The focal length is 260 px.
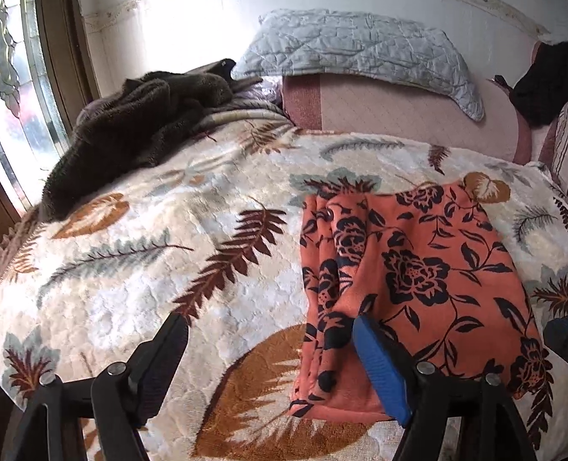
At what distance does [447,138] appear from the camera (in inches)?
22.62

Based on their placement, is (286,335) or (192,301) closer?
(286,335)

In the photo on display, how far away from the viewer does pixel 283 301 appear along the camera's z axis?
24.2cm

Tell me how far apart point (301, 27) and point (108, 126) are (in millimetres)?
505

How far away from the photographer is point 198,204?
1.105 feet

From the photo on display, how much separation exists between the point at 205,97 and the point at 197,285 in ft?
1.772

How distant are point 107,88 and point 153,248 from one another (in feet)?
3.608

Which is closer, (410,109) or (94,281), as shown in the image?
(94,281)

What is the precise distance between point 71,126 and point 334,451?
1.243 metres

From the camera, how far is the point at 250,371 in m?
0.187

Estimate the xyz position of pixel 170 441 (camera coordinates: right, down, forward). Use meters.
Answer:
(-0.087, 0.165, 0.138)

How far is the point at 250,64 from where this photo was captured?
52.3cm

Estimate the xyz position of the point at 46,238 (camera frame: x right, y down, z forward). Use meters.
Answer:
(-0.419, 0.006, 0.317)

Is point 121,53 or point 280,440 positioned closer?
point 280,440

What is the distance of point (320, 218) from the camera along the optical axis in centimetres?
27.9

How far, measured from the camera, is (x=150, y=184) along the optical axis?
0.413 metres

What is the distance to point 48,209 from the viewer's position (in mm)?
330

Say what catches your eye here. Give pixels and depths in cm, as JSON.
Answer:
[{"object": "blanket", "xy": [134, 287], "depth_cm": 24.8}]
